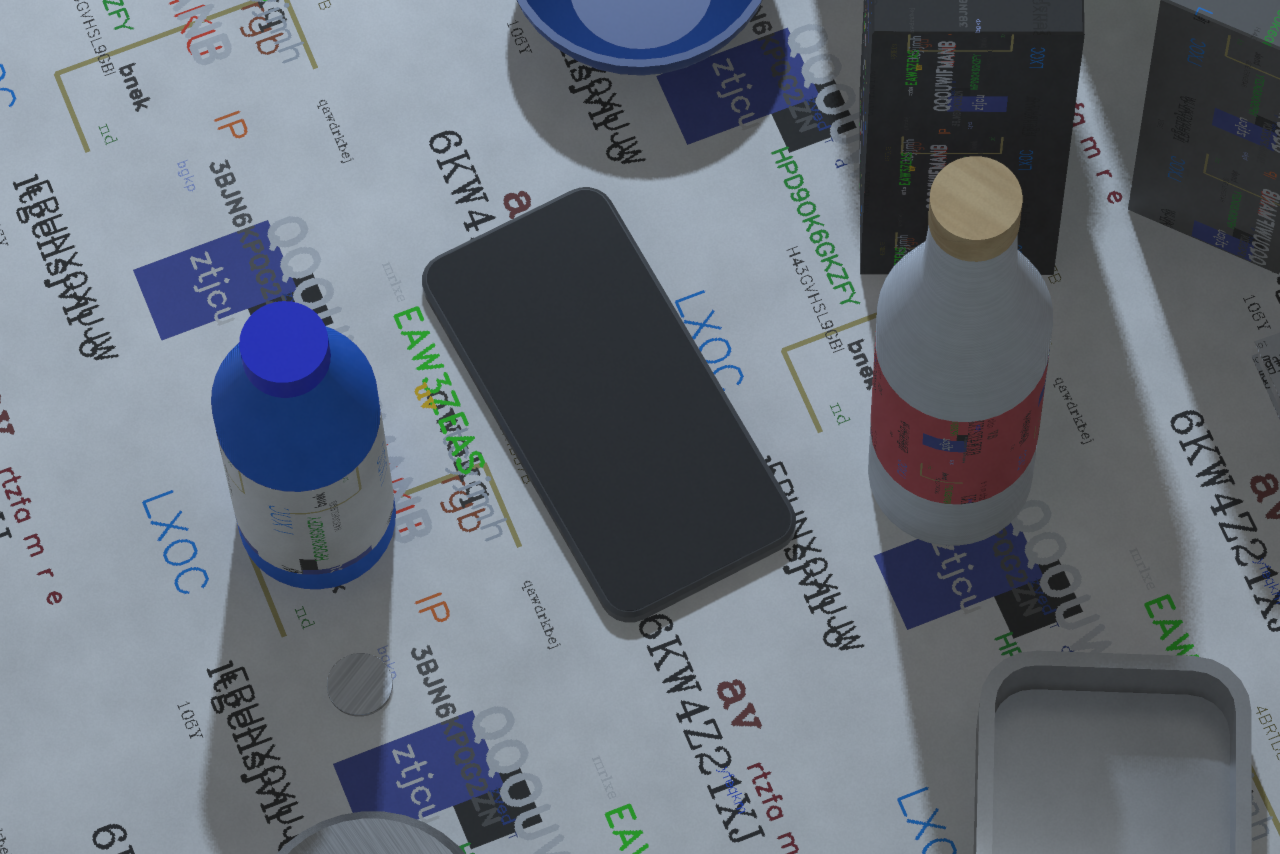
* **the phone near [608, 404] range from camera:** 1.98 metres
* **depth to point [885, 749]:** 1.94 metres
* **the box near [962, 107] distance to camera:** 1.88 metres
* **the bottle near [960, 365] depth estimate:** 1.83 metres
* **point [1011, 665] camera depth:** 1.92 metres
